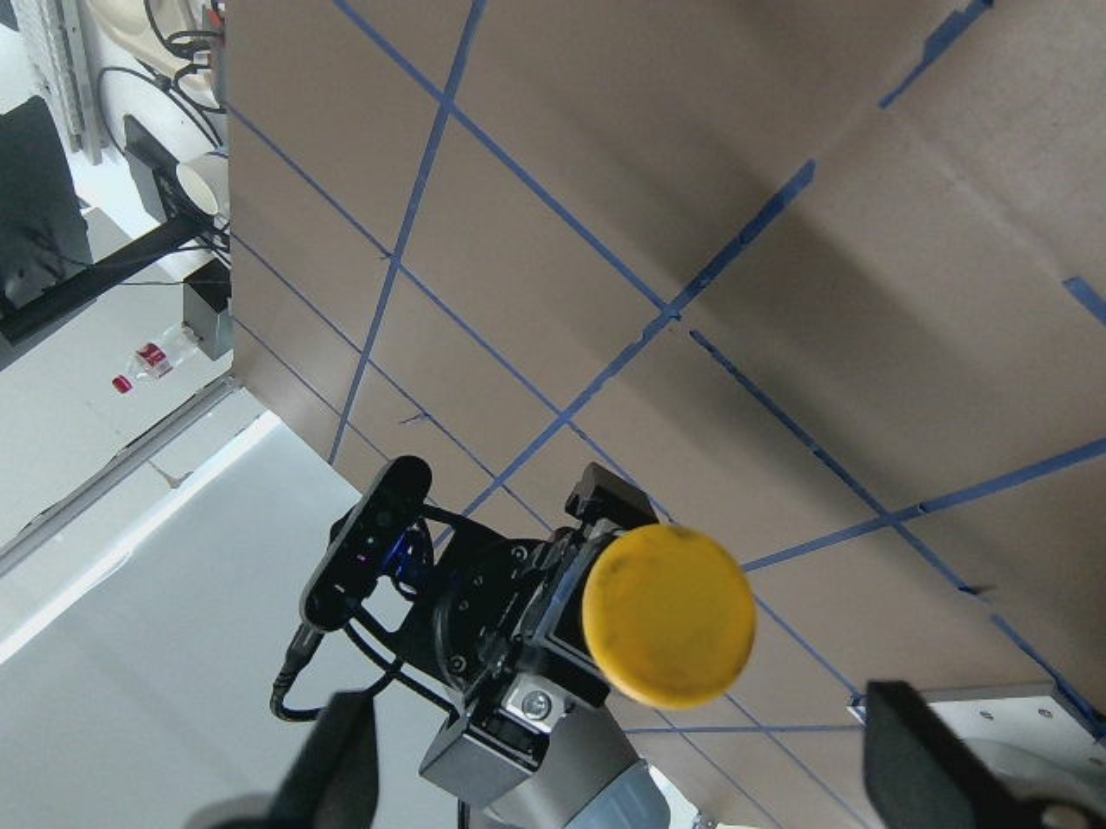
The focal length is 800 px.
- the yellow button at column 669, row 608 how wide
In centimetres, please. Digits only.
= 3.8
